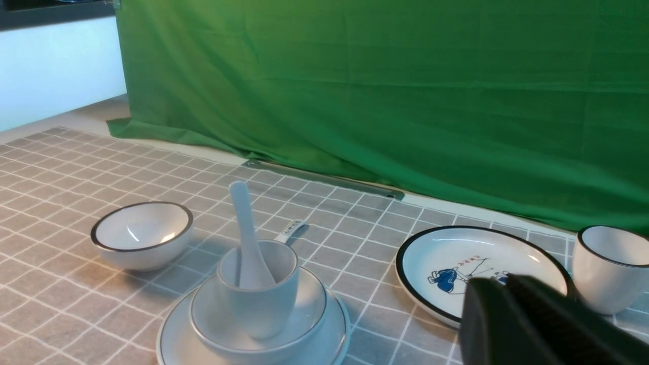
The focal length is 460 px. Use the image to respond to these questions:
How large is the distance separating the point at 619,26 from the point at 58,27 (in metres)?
1.410

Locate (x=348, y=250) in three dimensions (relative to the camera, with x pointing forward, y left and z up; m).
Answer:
(0.593, -0.019, -0.077)

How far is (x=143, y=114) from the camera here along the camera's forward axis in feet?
3.093

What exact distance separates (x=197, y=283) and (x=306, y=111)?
0.359 m

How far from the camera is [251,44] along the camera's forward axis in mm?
777

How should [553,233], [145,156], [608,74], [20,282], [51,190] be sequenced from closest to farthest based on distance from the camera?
[20,282] → [608,74] → [553,233] → [51,190] → [145,156]

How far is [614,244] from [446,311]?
19.1 centimetres

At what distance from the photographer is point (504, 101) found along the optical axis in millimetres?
630

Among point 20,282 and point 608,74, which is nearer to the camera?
point 20,282

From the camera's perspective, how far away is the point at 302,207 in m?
0.684

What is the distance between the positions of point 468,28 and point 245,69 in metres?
0.380

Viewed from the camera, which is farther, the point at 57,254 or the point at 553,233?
the point at 553,233

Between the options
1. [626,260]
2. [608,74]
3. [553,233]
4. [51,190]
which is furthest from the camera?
[51,190]

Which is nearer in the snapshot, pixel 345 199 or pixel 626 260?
pixel 626 260

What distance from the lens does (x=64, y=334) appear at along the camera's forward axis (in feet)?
1.505

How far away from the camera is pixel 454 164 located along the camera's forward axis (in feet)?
2.270

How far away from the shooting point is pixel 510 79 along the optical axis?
0.617 meters

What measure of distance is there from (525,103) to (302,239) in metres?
0.349

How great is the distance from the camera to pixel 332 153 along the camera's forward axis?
775 millimetres

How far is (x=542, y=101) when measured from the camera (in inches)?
23.96

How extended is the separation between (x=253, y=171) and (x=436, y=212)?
1.051 feet

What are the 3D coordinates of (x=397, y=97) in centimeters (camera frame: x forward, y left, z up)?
(69.6, -9.7, 14.1)

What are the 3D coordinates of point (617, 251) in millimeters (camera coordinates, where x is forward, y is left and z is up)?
(486, -298, -64)
